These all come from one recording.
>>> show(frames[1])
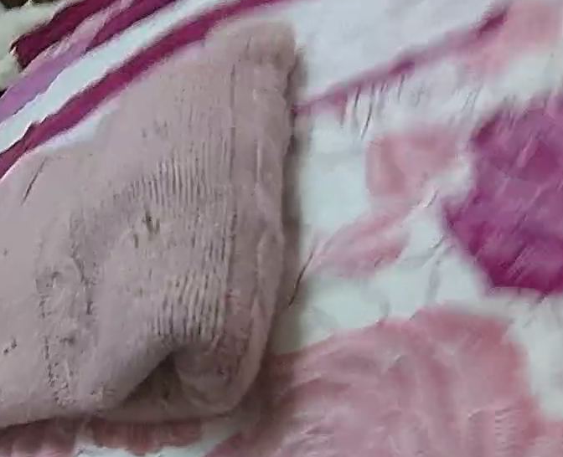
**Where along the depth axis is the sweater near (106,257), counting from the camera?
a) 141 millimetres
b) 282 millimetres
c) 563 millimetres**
a

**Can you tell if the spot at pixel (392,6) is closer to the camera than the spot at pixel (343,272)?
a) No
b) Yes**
a

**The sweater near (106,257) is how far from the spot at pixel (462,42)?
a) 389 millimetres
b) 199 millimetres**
b

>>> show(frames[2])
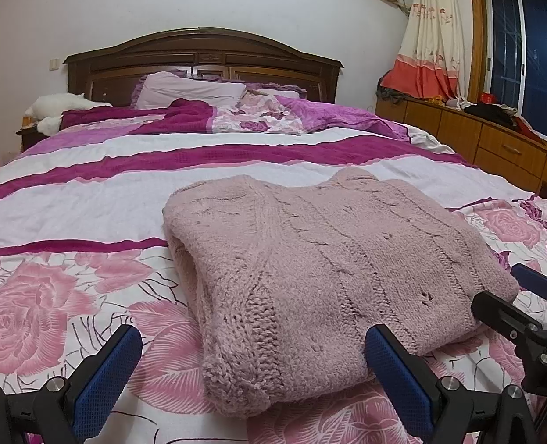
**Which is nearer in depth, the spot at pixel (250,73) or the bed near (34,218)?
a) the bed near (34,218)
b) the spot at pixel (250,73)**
a

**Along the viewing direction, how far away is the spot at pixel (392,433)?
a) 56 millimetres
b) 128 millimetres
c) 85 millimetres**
c

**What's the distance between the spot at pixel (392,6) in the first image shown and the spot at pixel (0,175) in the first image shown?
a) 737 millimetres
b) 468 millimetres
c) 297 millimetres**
b

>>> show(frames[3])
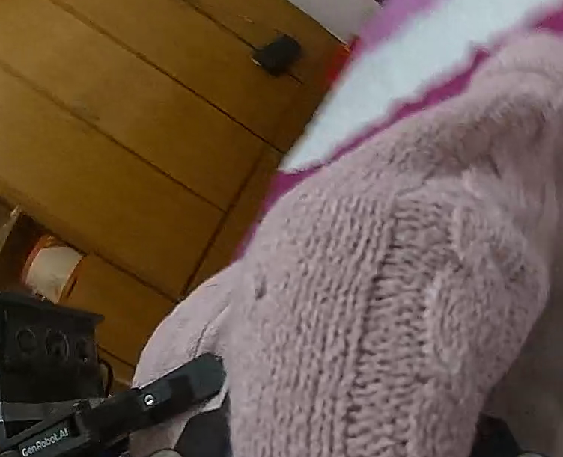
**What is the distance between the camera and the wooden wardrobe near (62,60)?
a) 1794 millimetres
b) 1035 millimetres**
a

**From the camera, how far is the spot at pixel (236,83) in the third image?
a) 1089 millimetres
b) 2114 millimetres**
b

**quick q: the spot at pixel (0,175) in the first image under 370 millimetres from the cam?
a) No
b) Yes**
a

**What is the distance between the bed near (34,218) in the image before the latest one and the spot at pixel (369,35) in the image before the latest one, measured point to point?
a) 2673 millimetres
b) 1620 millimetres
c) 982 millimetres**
a

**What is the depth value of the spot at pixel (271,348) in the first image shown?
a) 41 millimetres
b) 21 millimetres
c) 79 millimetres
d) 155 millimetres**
d

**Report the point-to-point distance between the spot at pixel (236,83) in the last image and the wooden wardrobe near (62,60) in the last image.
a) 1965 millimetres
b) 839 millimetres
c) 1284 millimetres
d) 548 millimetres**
b

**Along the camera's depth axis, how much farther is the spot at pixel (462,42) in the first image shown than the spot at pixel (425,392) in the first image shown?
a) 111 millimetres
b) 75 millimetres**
a

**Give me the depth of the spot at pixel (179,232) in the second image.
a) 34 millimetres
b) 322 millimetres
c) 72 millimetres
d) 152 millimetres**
d

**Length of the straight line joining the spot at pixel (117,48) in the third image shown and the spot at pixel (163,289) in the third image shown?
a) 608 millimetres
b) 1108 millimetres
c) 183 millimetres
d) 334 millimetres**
b

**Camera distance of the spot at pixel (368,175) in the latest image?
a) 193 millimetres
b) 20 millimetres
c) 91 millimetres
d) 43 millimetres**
c

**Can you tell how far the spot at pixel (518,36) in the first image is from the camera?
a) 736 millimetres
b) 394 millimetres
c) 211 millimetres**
c

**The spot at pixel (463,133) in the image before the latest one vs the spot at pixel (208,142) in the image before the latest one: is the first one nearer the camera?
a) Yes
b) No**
b

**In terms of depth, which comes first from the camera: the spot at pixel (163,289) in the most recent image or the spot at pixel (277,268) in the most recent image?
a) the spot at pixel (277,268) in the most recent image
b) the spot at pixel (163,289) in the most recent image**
a

